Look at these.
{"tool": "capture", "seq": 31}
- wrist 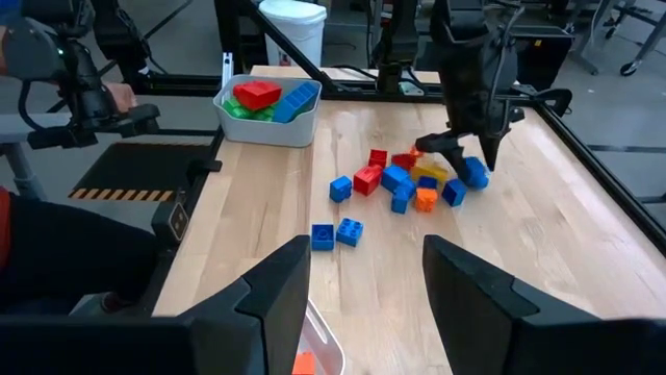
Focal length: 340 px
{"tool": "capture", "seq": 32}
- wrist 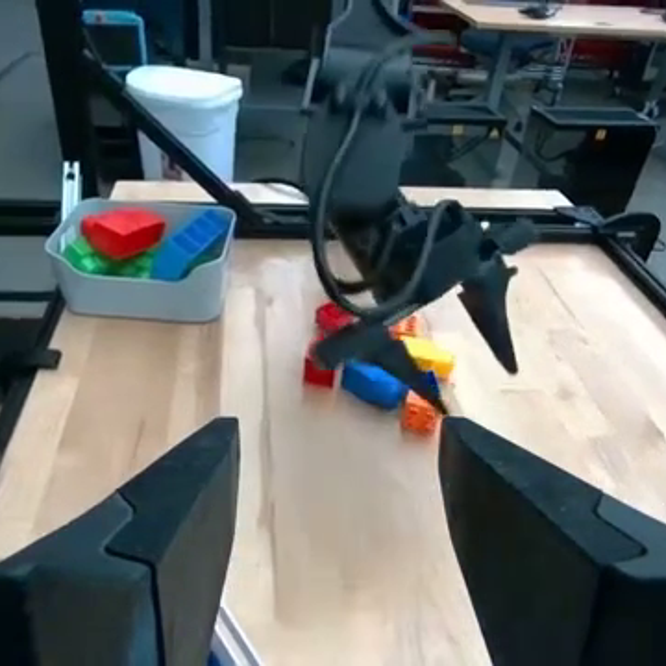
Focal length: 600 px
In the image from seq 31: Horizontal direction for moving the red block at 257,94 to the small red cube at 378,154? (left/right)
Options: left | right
right
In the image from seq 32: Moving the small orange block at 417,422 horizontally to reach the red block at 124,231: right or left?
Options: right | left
left
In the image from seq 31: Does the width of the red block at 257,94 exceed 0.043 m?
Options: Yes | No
Yes
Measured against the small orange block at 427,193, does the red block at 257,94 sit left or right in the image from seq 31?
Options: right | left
left
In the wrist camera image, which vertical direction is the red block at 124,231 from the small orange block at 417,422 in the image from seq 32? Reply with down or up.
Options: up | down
up
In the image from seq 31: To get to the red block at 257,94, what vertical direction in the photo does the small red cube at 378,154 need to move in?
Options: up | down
up
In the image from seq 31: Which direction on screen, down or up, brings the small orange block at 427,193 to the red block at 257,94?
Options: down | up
up
